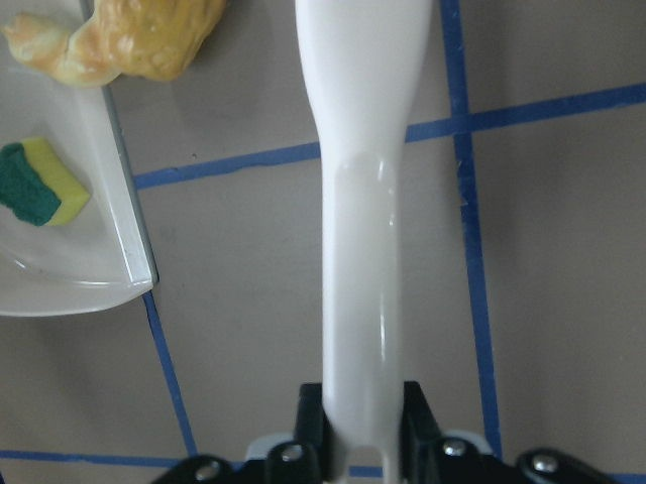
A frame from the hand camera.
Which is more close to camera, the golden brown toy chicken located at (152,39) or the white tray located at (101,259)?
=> the golden brown toy chicken
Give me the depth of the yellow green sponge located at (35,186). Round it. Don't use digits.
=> thirty-two centimetres
